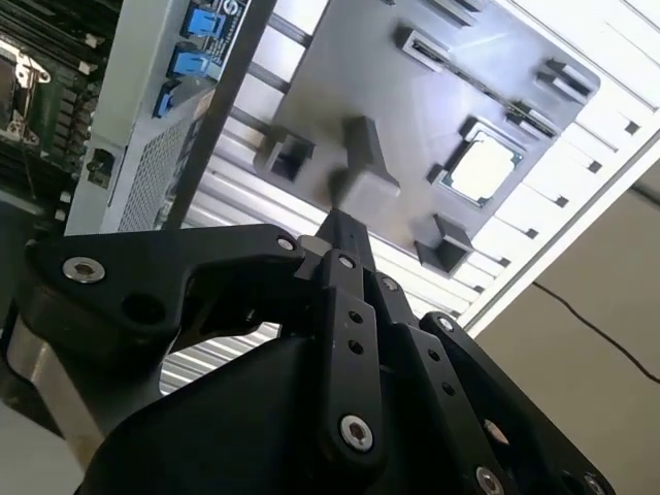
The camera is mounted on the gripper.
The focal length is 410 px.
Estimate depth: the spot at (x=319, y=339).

About 8.4 centimetres.

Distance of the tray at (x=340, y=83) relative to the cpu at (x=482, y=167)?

Roughly 13.8 centimetres.

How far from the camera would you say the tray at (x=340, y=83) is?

Depth: 32.7 centimetres.

